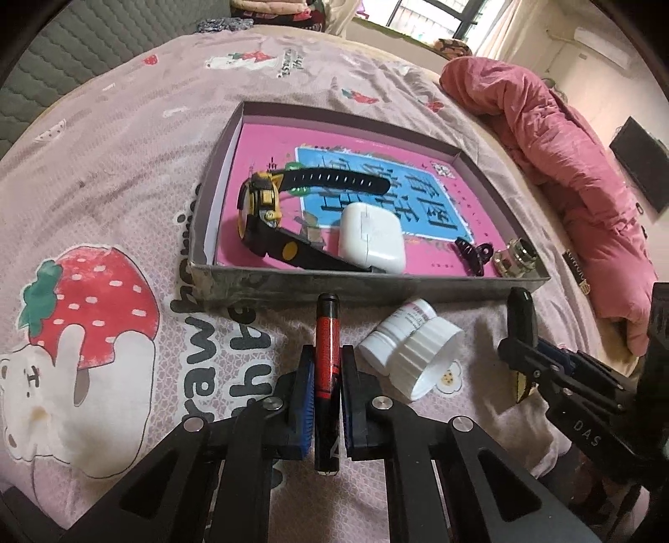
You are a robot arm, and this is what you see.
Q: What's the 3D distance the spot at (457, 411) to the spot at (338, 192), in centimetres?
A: roughly 19.2 centimetres
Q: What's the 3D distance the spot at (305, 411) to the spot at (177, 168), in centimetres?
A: roughly 21.0 centimetres
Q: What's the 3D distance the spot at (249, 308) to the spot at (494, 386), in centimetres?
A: roughly 19.0 centimetres
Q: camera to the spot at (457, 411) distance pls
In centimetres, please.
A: roughly 14.7 centimetres
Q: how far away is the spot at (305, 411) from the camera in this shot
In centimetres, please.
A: roughly 7.7 centimetres
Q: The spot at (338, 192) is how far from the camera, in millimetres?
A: roughly 206 millimetres
